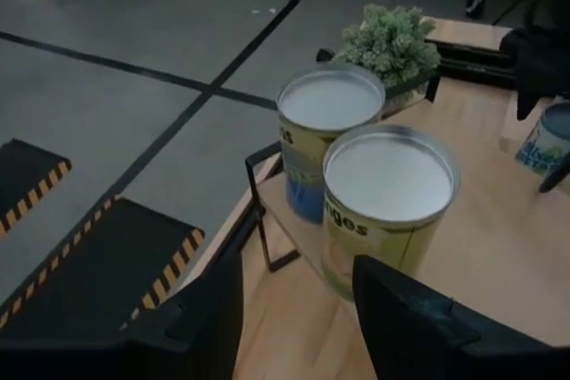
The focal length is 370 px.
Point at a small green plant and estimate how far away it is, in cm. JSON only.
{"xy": [385, 46], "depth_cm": 46.9}
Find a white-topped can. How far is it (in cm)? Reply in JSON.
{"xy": [390, 168], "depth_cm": 19.1}
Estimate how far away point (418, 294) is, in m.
0.078
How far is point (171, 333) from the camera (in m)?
0.061
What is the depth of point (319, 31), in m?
2.399
